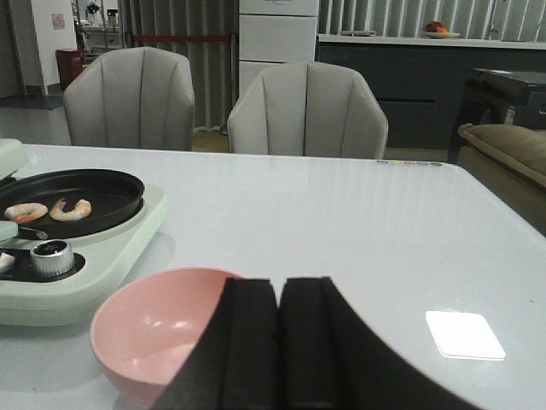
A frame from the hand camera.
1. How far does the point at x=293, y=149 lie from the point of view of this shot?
about 137.5 centimetres
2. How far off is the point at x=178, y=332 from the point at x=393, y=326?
about 20.8 centimetres
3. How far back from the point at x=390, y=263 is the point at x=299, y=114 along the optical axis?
about 83.1 centimetres
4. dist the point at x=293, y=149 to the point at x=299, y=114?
about 11.5 centimetres
